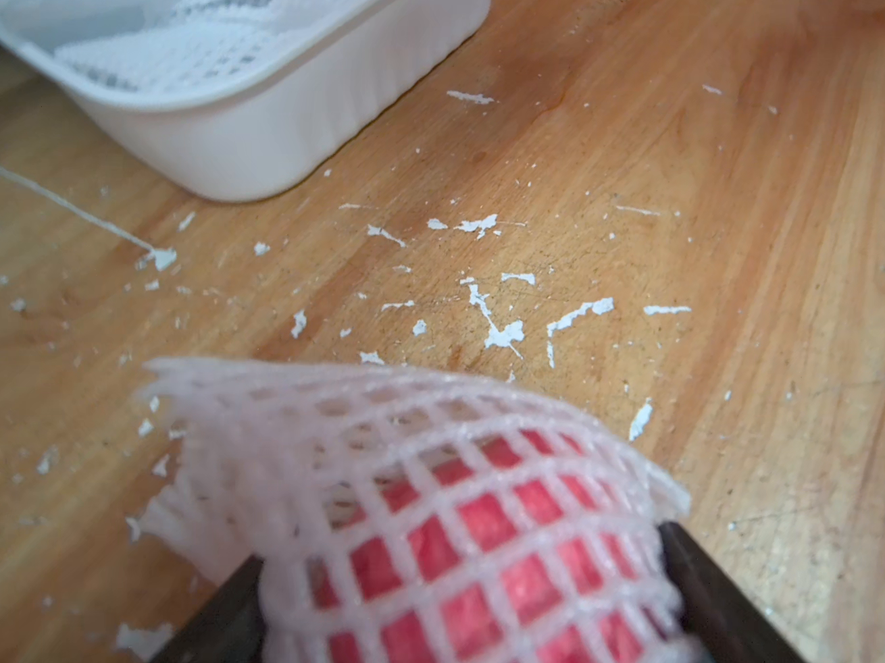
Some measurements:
The in-plane displacement between the gripper axis and the shallow white plastic tray at (236, 140) amounts to 0.099m left and 0.055m up.
